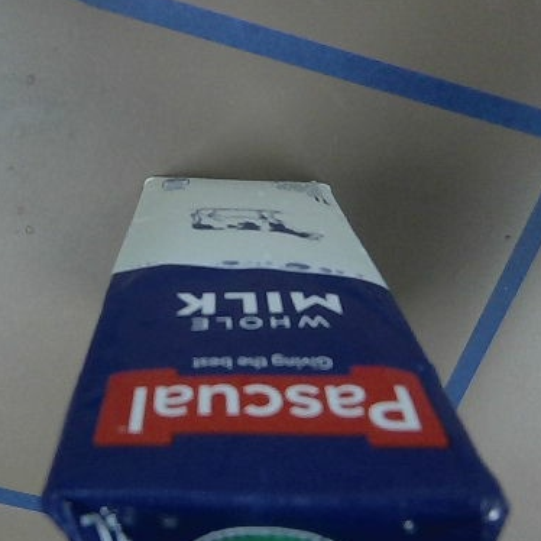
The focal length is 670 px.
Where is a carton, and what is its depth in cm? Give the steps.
Position in the image: (258, 399)
Opposite edges: (70, 410), (453, 410)
Apparent size = 453 − 70 = 383 px
Real size ≈ 6.7 cm
Distance from the camera = focal length × real size ÷ apparent size = 670 × 6.7 ÷ 383 = 11.7 cm
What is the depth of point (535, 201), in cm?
26.8
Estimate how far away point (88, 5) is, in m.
0.24
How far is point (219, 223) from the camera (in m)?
0.20
